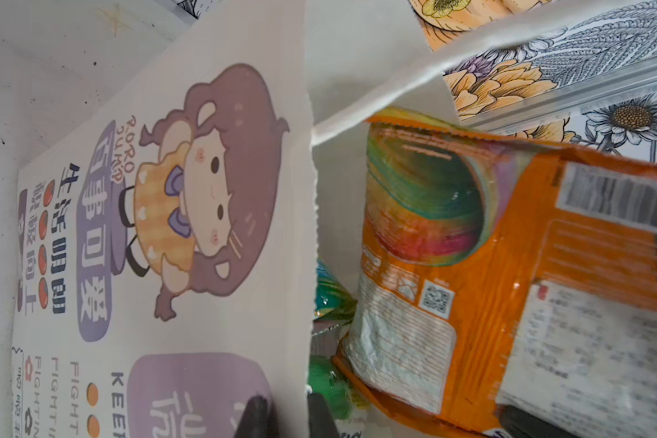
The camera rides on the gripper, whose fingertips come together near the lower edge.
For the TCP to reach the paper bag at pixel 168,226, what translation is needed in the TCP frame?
left by 4.0 cm / up by 2.3 cm / forward by 5.2 cm
